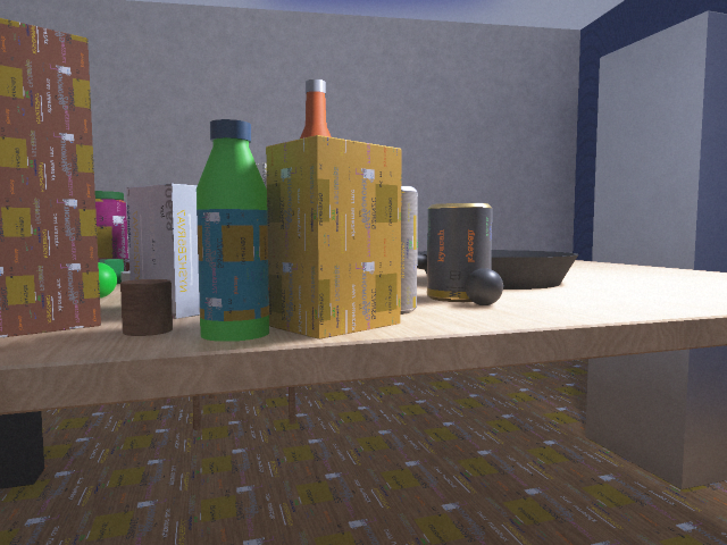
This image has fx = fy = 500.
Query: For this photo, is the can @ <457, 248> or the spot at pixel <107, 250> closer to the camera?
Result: The can @ <457, 248>
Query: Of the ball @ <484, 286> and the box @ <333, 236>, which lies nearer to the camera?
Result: The box
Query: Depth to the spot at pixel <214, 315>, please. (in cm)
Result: 36.6 cm
